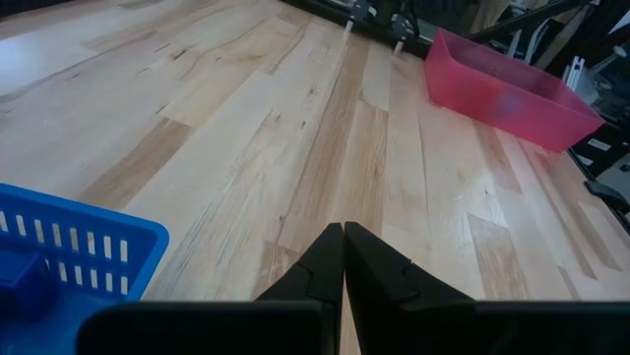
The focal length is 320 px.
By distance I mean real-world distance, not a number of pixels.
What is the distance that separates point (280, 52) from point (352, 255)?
1.400ft

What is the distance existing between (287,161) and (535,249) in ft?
0.83

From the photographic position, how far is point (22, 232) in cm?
13.9

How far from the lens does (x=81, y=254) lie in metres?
0.14

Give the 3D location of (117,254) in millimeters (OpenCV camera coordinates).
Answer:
(-91, 34, 145)

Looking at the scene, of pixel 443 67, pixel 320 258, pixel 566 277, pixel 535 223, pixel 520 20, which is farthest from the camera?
pixel 520 20

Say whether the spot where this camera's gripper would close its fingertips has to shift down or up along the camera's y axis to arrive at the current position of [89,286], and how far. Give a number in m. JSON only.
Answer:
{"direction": "down", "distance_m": 0.034}

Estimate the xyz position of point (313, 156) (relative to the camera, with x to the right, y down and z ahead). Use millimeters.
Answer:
(-3, -23, 307)

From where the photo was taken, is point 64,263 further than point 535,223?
No

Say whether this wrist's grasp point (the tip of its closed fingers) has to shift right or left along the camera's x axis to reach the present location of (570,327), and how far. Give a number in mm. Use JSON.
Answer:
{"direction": "right", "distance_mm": 18}

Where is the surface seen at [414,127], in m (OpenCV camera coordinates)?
(0.129, -0.069, 0.418)

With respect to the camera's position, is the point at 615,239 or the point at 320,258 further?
the point at 615,239

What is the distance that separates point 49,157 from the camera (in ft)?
0.70

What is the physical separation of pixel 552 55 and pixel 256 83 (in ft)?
2.03

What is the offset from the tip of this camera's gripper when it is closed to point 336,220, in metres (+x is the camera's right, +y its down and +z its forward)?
(0.005, 0.013, 0.146)

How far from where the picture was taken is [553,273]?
291mm

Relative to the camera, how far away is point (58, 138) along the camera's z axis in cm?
22.8

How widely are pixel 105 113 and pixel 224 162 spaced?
10.5 centimetres

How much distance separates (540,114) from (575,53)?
0.788 ft

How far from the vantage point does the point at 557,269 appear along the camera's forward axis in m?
0.30

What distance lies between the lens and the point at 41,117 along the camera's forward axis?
0.24 metres

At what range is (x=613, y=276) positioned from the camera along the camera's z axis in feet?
1.04

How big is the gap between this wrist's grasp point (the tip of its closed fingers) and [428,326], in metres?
0.07

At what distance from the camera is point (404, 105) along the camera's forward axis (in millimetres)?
461

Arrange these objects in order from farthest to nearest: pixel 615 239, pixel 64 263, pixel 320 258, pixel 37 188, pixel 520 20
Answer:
1. pixel 520 20
2. pixel 615 239
3. pixel 37 188
4. pixel 64 263
5. pixel 320 258

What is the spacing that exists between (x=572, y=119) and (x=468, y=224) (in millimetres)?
330

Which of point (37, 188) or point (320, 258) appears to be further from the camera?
point (37, 188)
